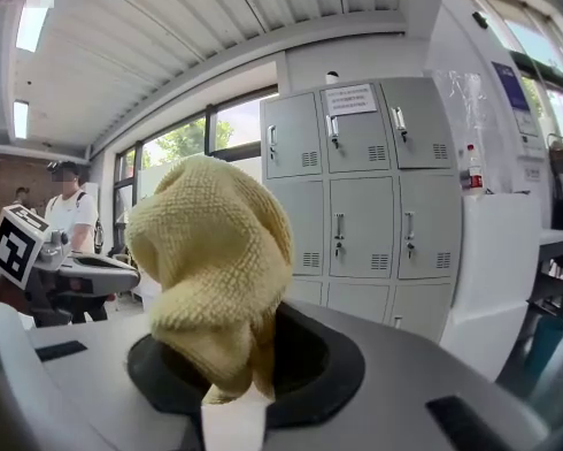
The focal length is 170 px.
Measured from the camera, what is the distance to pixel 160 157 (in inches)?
86.00

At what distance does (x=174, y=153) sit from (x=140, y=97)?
101.5 centimetres

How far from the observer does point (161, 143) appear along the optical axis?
85.23 inches

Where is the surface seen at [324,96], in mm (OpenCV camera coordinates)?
(233, -623, 724)

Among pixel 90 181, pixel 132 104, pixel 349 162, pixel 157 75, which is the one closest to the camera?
pixel 349 162

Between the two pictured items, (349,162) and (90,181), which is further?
(90,181)

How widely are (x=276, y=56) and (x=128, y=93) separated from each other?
2073mm

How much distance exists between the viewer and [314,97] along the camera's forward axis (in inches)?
29.06

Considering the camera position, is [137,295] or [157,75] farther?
[137,295]

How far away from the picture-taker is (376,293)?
722mm

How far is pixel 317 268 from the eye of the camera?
31.21 inches

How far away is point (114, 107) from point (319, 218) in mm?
3304

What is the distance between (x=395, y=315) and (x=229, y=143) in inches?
80.84

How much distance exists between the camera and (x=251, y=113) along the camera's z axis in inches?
66.38

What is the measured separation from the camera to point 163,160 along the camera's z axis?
7.070 ft

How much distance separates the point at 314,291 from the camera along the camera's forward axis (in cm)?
80.2

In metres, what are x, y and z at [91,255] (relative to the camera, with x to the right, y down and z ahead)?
(-0.282, 0.054, 0.168)
